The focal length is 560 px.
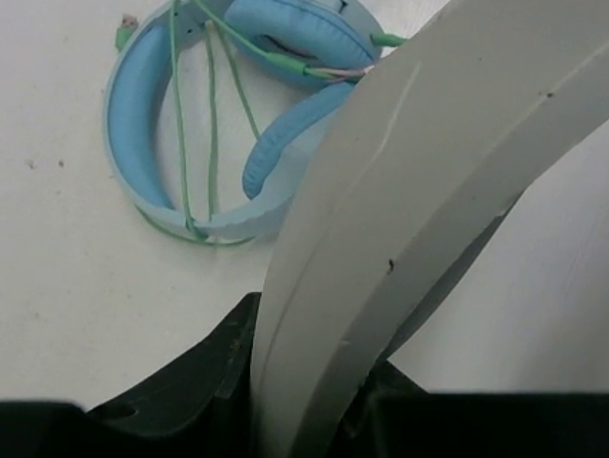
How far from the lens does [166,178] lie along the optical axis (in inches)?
18.31

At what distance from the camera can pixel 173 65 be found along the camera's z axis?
464 millimetres

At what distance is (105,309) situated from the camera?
0.463 metres

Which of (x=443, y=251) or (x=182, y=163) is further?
(x=182, y=163)

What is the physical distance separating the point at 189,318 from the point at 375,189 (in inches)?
15.75

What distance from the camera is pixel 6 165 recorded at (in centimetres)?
48.1

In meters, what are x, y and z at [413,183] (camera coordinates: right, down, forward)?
(0.014, -0.006, 0.073)

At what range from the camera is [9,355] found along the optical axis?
47.0 cm

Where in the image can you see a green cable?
(179, 110)

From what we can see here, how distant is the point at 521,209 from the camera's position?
1.426ft

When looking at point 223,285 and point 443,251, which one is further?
point 223,285

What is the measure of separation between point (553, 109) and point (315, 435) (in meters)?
0.055

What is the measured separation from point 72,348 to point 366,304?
1.471 ft

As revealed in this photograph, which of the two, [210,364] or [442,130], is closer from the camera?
[442,130]

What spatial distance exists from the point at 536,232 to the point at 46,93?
0.421 m

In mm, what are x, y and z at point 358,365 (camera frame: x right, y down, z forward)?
(7, 19, 77)

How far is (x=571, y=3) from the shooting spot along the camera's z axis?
0.068 m

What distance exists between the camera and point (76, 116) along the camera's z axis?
0.477 m
